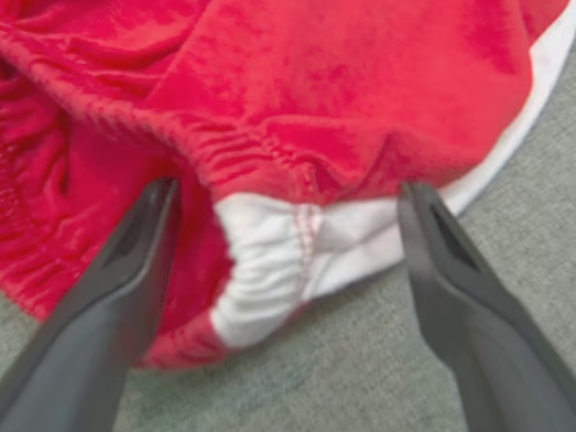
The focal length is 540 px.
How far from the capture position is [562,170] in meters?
0.15

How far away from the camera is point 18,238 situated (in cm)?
11.5

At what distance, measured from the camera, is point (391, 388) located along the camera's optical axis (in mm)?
119

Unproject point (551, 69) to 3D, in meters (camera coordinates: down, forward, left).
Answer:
(-0.044, 0.161, -0.079)

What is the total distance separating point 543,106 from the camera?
6.13 inches

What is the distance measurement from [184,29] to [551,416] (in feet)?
0.38

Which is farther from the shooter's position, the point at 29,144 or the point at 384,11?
the point at 384,11

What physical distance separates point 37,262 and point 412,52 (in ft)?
0.36

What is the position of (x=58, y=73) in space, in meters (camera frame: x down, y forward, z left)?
(-0.033, 0.120, 0.053)

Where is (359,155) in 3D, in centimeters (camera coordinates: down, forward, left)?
(-1.3, 11.8, -1.5)

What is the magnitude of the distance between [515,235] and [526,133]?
32 millimetres

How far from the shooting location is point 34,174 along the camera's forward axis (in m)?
0.12

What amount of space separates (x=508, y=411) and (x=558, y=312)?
0.07 meters

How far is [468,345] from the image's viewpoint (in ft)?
0.27

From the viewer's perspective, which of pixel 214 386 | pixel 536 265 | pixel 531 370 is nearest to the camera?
pixel 531 370

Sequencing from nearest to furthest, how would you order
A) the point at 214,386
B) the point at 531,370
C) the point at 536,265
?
the point at 531,370
the point at 214,386
the point at 536,265

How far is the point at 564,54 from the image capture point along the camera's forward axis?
16.4 centimetres

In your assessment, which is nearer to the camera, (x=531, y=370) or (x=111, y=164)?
(x=531, y=370)

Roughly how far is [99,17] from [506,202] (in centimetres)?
11.7

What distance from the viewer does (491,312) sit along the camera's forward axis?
0.08 metres

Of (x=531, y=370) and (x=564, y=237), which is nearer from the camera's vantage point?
(x=531, y=370)

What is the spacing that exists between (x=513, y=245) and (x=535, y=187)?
0.02 metres

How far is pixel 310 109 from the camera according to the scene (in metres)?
0.13
